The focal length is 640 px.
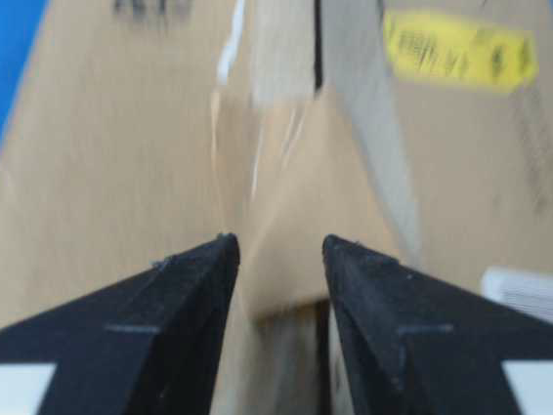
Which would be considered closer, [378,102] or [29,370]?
[29,370]

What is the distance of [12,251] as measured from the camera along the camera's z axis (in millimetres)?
188

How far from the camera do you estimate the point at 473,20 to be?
0.258 m

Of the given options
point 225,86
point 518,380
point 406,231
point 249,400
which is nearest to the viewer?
point 518,380

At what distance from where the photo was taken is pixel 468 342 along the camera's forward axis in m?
0.078

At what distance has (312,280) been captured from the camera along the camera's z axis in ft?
0.604

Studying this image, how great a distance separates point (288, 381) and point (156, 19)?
0.151m

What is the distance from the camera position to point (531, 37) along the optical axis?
257 millimetres

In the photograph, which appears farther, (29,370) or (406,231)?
(406,231)

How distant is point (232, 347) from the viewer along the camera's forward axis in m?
0.174

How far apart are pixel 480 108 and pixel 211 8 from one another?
0.363 feet

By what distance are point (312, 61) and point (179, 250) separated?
0.307 feet

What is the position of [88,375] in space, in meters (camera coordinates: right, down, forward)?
(-0.021, 0.019, 0.071)

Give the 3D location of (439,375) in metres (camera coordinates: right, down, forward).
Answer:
(0.019, 0.019, 0.072)

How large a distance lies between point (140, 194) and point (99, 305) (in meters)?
0.113

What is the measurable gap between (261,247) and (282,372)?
3.9 cm

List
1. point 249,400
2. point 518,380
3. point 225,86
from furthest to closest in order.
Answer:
point 225,86 > point 249,400 > point 518,380

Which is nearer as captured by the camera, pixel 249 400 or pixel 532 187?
pixel 249 400

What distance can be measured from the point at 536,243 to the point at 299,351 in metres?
0.085

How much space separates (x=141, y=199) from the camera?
20.1 cm

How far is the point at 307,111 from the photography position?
22.1 cm

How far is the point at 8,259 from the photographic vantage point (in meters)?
0.187

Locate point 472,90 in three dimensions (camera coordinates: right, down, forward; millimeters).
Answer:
(73, -44, 236)
